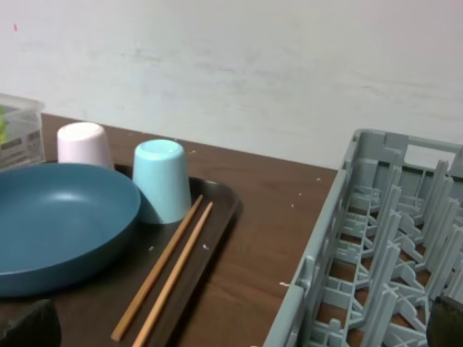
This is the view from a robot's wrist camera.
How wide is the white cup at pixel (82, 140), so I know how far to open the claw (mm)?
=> 60
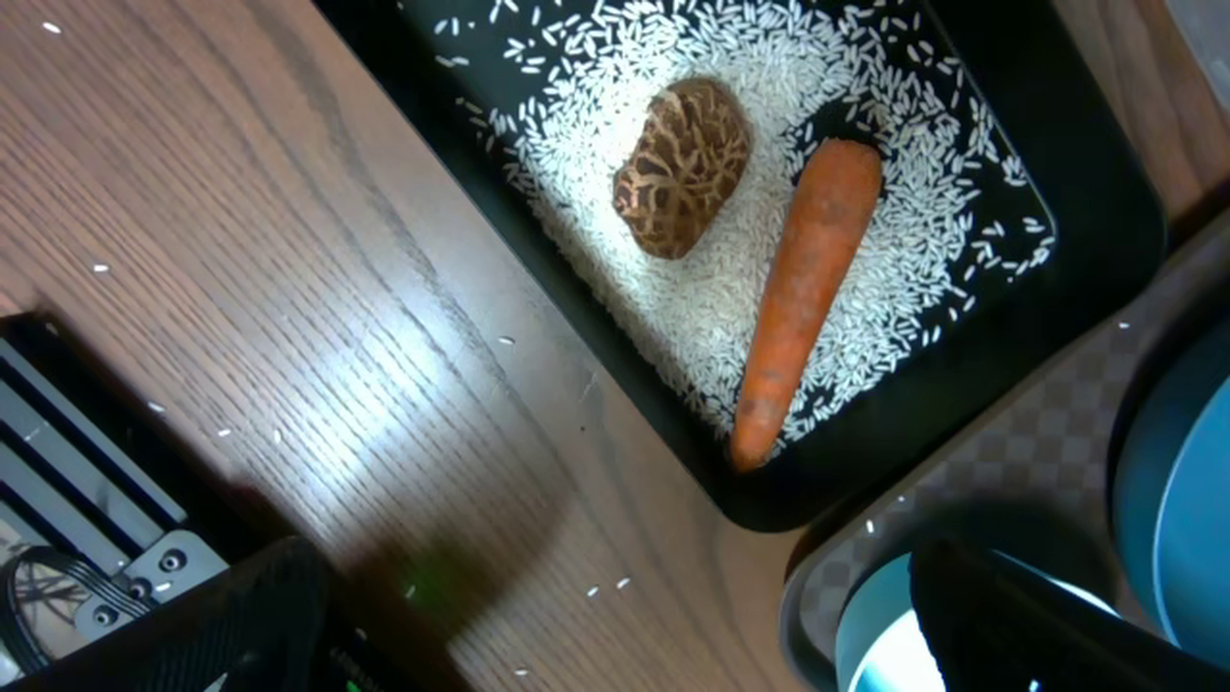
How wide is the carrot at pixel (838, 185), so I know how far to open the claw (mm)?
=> 24
